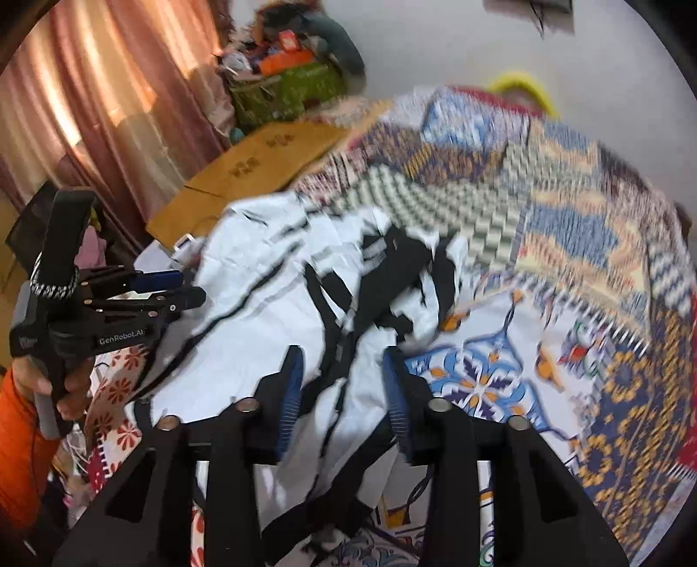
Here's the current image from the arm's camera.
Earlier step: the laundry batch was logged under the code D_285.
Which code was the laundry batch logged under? The laundry batch was logged under D_285.
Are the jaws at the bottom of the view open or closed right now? They're open.
Tell me which of point 322,117 and the garment at pixel 279,314 is more distant from the lens. point 322,117
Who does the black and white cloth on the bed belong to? The photo can't tell us who owns that cloth.
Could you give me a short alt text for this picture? A gripper's view of a crumpled black and white cloth lying on a colorful patterned bedspread, with a second hand-held gripper at the left.
